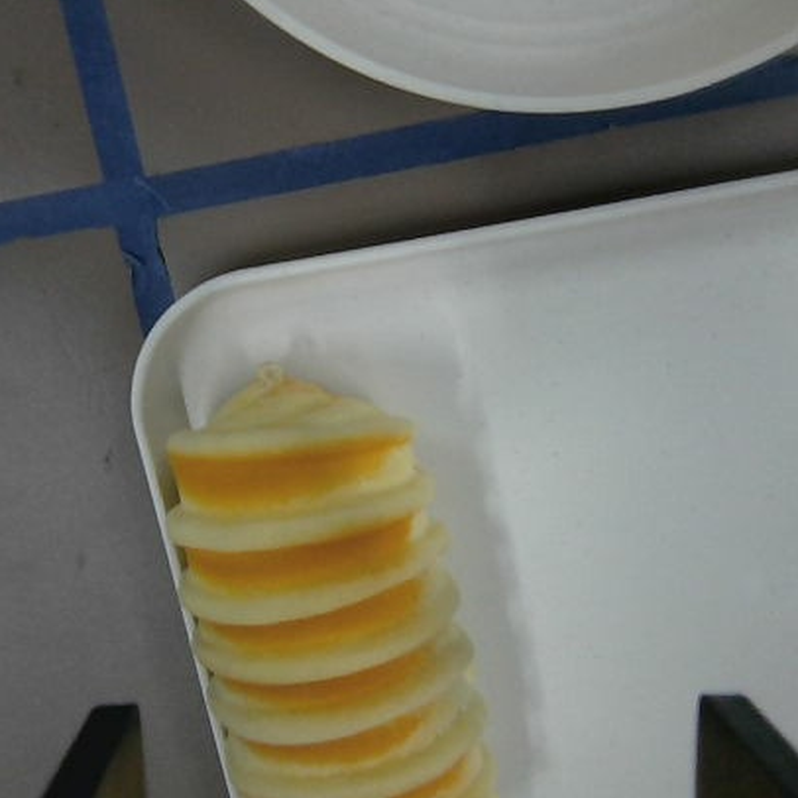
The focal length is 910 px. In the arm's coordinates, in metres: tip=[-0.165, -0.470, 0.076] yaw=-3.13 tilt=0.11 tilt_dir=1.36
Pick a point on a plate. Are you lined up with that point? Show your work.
Plate: at (688, 405)
Going straight down, the gripper lands at: (403, 600)
Error right in the picture ≈ 0.073 m
Error up in the picture ≈ 0.035 m
Picture right, in the arm's axes = (cos(yaw), sin(yaw)) = (cos(-3.13), sin(-3.13)) = (-1.000, -0.012)
Picture up, in the arm's axes = (-sin(yaw), cos(yaw)) = (0.012, -1.000)
Move = error right × picture right + error up × picture up = 0.073 × (-1.000, -0.012) + 0.035 × (0.012, -1.000) = (-0.073, -0.036) m
New position = tip + move = (-0.165, -0.470) + (-0.073, -0.036) = (-0.238, -0.506) m
Length of the move = √((-0.073)² + (-0.036)²) = 0.081 m
Lined up (within 0.02 m)? 0.081 ≥ 0.02, so no
